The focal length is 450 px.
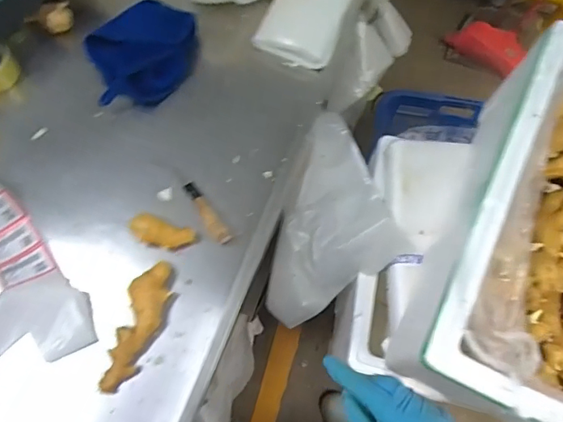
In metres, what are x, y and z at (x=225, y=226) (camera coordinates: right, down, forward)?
(-0.085, 0.024, 0.678)

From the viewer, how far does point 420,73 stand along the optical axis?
178.6cm

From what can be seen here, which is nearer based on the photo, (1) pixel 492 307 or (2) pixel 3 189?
(1) pixel 492 307

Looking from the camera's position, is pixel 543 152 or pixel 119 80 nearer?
pixel 543 152

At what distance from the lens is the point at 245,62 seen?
34.01 inches

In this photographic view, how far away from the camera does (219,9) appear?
0.818 metres

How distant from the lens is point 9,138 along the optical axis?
27.94 inches

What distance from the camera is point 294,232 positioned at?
803mm

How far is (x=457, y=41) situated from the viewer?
1767 mm

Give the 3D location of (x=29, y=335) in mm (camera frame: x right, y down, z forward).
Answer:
(-341, 168, 599)

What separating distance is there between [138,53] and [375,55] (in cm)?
59.4

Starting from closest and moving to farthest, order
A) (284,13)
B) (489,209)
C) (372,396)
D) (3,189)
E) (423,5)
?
1. (372,396)
2. (489,209)
3. (3,189)
4. (284,13)
5. (423,5)

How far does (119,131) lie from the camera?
0.735 metres

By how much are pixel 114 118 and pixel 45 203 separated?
0.566ft

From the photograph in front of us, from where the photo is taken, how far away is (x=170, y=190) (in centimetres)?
68.1

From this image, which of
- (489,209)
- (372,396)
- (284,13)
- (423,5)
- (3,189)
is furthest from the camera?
(423,5)

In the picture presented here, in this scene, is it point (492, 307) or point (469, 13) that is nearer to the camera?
point (492, 307)

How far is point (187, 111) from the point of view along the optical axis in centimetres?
73.8

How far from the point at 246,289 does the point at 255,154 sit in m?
0.223

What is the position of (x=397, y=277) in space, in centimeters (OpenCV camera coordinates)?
(19.5, 11.2, 76.5)

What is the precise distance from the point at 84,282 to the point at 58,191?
15.4 cm

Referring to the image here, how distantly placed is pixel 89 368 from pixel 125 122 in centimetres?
38.1

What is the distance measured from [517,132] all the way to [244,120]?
40.3 centimetres
